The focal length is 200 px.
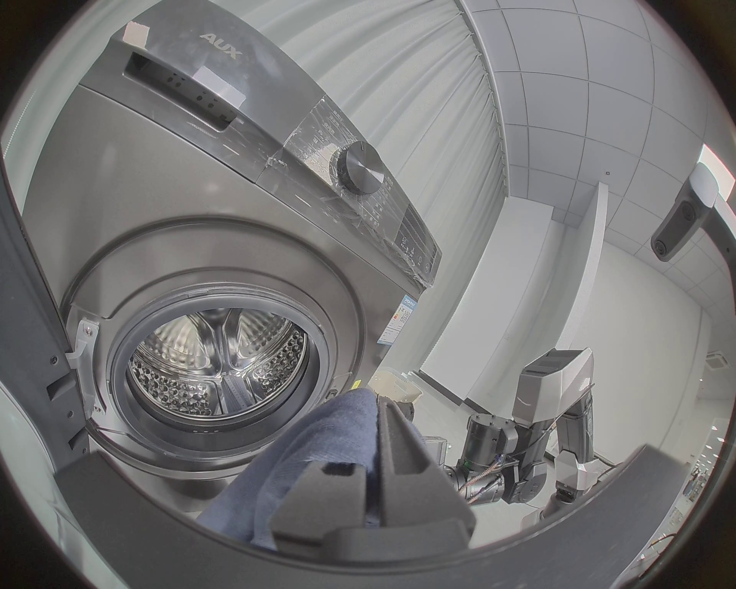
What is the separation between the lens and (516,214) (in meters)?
2.24

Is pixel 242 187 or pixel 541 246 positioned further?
pixel 541 246

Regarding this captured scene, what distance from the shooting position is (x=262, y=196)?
0.15 meters

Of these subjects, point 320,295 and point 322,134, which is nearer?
point 322,134

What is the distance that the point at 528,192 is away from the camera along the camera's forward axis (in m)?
2.06

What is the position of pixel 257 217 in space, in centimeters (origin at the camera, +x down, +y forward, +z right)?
(-6.9, 16.0, -10.1)

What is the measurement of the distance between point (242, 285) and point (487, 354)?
2.60 m

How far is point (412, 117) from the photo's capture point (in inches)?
32.16

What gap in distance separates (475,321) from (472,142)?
1930 mm

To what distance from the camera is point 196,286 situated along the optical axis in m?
0.15

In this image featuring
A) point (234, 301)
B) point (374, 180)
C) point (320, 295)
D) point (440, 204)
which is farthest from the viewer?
point (440, 204)

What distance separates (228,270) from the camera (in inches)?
6.73

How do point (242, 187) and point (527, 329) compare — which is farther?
point (527, 329)

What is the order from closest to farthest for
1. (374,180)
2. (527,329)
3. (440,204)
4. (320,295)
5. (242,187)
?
(242,187)
(374,180)
(320,295)
(440,204)
(527,329)

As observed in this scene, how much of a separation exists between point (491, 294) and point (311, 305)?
2559 millimetres

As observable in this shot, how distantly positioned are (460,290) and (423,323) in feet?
2.57

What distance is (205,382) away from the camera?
1.434 feet

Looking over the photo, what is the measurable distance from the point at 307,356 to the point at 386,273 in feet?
0.70

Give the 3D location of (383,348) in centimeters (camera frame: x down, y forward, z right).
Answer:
(11.8, 41.7, 3.6)

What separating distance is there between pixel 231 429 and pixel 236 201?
1.329 feet

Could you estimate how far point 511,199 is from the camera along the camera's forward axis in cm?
229.9

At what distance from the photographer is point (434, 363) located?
237.5cm

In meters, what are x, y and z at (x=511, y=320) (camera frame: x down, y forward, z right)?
(0.316, 2.067, 1.751)
